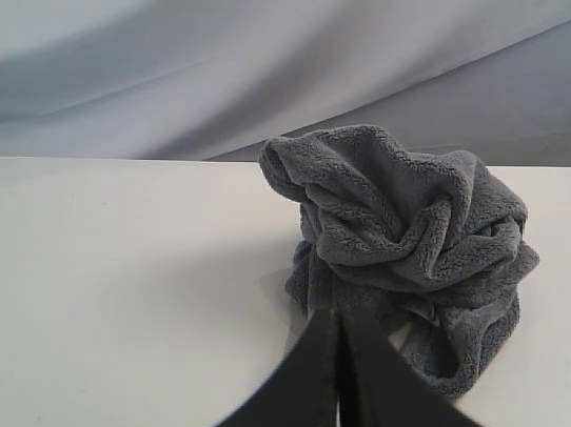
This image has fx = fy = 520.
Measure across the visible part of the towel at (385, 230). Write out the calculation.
Real size ≈ 25.3 cm
Opposite edges: (260, 155), (518, 311)
Size in pixels = sqrt((518 - 260)^2 + (311 - 155)^2) = 301 px
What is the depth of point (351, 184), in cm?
39.8
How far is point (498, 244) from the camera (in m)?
0.380
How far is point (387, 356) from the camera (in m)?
0.092
